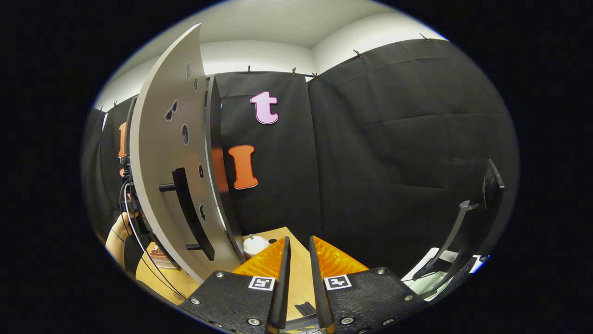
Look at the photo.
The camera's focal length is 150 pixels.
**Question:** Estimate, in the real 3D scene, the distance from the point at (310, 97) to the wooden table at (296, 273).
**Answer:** 48.4cm

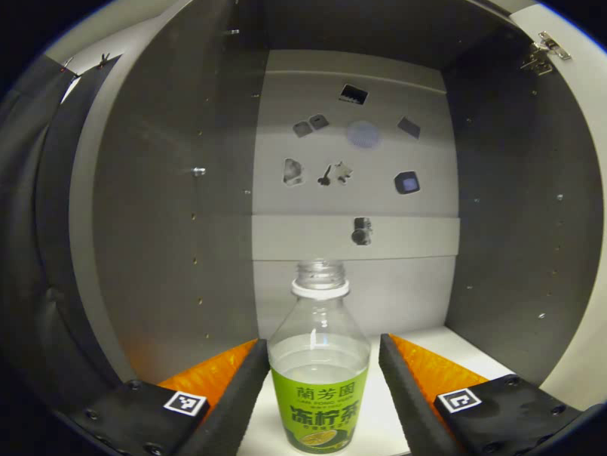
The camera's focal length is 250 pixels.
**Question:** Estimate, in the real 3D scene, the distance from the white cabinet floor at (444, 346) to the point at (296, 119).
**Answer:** 47.9cm

